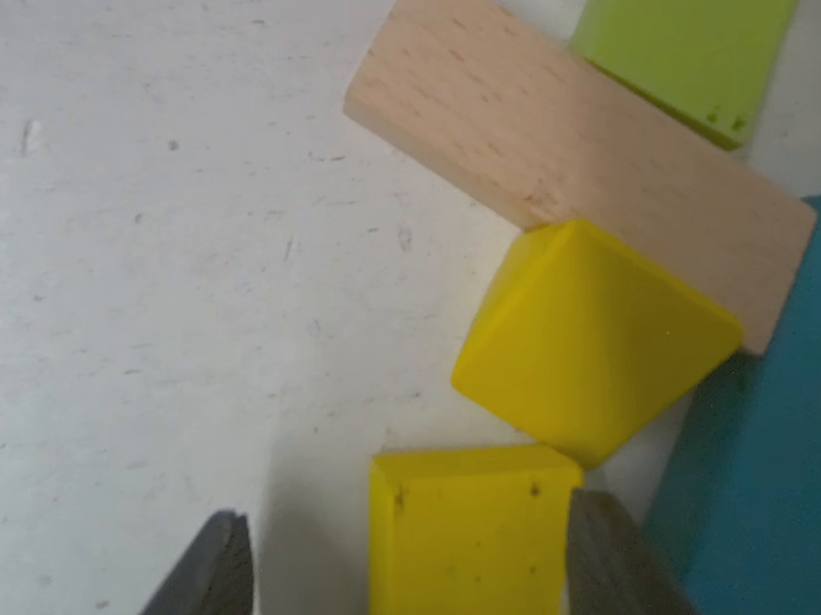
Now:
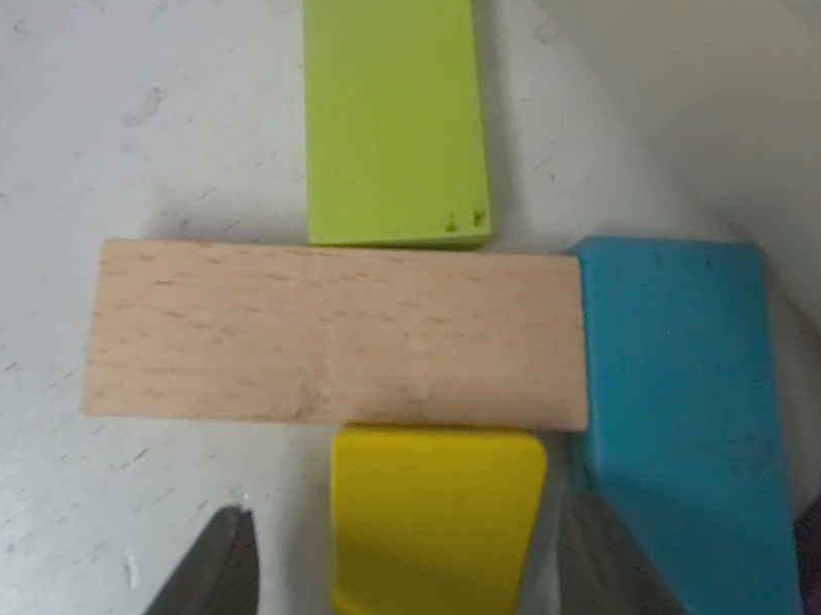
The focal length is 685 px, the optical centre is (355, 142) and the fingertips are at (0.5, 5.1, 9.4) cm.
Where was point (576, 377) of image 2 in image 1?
[772, 308]
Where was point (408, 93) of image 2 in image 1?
out of view
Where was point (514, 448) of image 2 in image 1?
[723, 318]
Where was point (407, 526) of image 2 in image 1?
[578, 333]
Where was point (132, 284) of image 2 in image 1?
[431, 8]
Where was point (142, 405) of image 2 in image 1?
[398, 114]
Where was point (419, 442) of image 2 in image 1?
[650, 267]
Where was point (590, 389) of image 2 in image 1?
[779, 325]
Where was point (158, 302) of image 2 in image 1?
[447, 36]
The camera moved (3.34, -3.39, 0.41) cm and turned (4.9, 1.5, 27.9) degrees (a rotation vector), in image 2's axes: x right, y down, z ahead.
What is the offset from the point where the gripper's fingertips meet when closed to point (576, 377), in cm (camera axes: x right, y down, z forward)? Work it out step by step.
Match in image 1: (772, 308)
Lens distortion: small
With the camera's turn undone = (772, 308) rotated by (-4.9, -1.5, -27.9) degrees = (796, 154)
Shift in y = 154 - 377 = -223 px
Pixels from centre = 154 - 142 = 12 px
Depth = (focal length · move down - pixels from centre · move ahead) / shift = (685 · (-3.39) - 12 · 0.41) / (-223) = (-2322.15 - 4.92) / (-223) = -2327.07 / (-223) = 10.4 cm
Right of the camera ≈ 3.3 cm
Down from the camera ≈ 3.3 cm
Offset = (right, down, depth) - fingertips = (3.3, 3.3, 10.4) - (0.5, 5.1, 9.4) = (2.8, -1.8, 1.0) cm
If I closed now, would that point be between the fingertips? no
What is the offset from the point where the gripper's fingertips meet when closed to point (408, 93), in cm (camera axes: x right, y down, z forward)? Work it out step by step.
Match in image 1: out of view, so can't triangulate
Estimated depth ≈ 11.1 cm
Right of the camera = (x - centre x) · depth / focal length = (408 - 355) · 11.1 / 685 = 0.9 cm
Down from the camera = (y - centre y) · depth / focal length = (93 - 142) · 11.1 / 685 = -0.8 cm
Offset = (right, down, depth) - fingertips = (0.9, -0.8, 11.1) - (0.5, 5.1, 9.4) = (0.4, -5.9, 1.7) cm
If I closed now, would that point be between the fingertips? no
